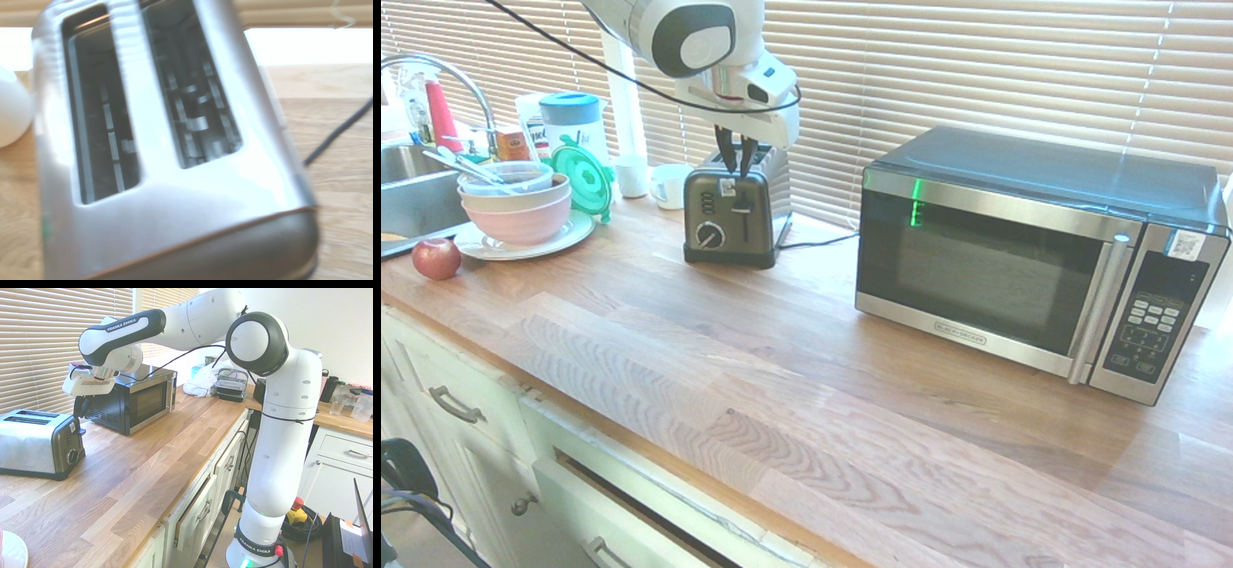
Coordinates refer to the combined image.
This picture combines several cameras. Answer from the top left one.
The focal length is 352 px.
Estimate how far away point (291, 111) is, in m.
0.387
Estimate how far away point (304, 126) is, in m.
0.378
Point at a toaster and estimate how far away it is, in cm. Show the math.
Position in the image: (163, 146)
Edges: (37, 140), (288, 140)
Span in the image = 288 - 37 = 251 px
True span ≈ 14.9 cm
Distance from the camera = focal length · true span / span in the image = 352 · 14.9 / 251 = 20.9 cm
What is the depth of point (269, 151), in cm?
18.0
